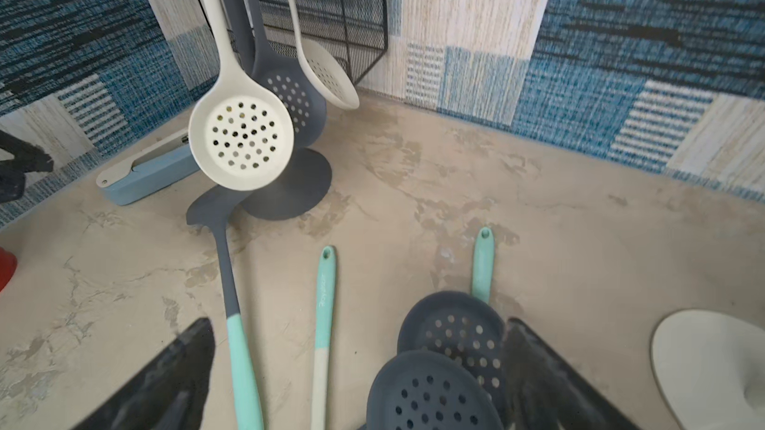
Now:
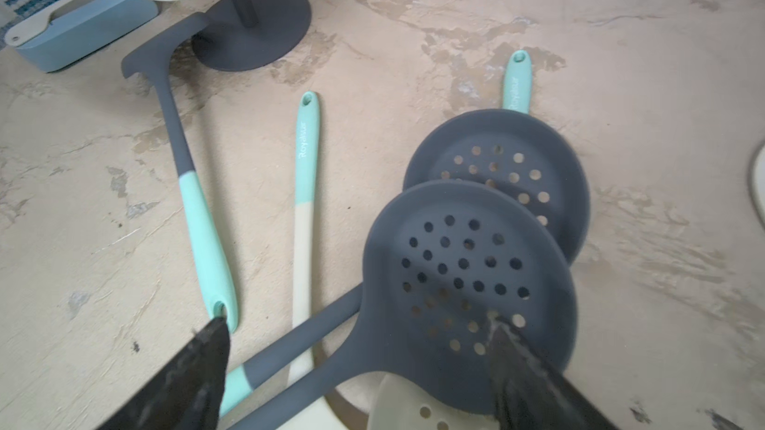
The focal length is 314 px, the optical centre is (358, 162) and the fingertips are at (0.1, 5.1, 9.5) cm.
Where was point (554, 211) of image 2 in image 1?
[502, 376]
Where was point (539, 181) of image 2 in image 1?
[493, 350]
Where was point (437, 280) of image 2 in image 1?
[420, 427]
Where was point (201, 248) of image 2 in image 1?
[240, 383]
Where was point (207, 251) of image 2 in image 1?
[245, 386]
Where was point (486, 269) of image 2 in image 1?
[454, 422]
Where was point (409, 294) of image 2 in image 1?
out of view
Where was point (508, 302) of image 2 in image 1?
out of view
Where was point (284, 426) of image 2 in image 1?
out of view
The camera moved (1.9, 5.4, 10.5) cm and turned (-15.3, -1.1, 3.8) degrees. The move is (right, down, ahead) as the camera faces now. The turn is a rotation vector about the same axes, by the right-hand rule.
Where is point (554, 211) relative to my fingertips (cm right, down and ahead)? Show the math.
In image 1: (502, 376)
Lens distortion: small
With the camera's turn undone = (502, 376) rotated by (15.3, 1.1, -3.8) degrees = (501, 263)
Shift in x = 501 - 554 = -53 px
Pixels from centre = 501 - 358 = 143 px
Depth = (focal length * move right - pixels from centre * move ahead) / shift = (314 * 1.9 - 143 * 10.5) / (-53) = (596.6 - 1501.5) / (-53) = -904.9 / (-53) = 17.1 cm
Right of the camera: about 10.7 cm
Down from the camera: about 2.5 cm
Offset = (right, down, depth) - fingertips = (10.7, 2.5, 17.1) - (0.1, 5.1, 9.5) = (10.6, -2.6, 7.6) cm
Between the fingers? no
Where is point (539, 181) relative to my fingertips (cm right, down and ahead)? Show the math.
In image 1: (493, 350)
Lens distortion: small, but non-square pixels can throw off triangulation
Depth by eye: about 18.2 cm
Right of the camera = (x - centre x) * depth / focal length = (539 - 358) * 18.2 / 314 = 10.5 cm
Down from the camera = (y - centre y) * depth / focal length = (181 - 162) * 18.2 / 314 = 1.1 cm
Offset = (right, down, depth) - fingertips = (10.5, 1.1, 18.2) - (0.1, 5.1, 9.5) = (10.4, -4.0, 8.7) cm
Between the fingers? no
